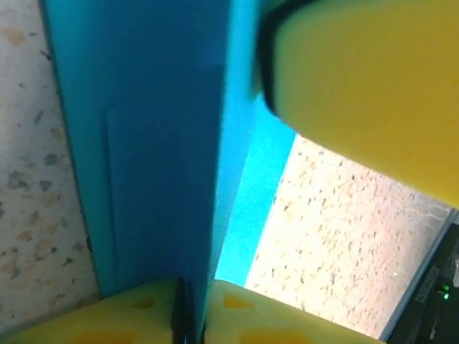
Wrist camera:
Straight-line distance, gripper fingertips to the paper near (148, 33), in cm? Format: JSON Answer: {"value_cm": 5.7}
